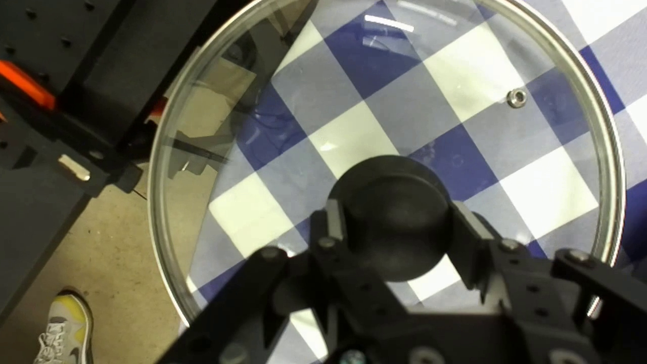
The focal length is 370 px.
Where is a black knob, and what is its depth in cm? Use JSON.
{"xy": [397, 235], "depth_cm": 15.3}
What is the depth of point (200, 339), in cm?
8.4
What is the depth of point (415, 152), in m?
0.226
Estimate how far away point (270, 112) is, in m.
0.232
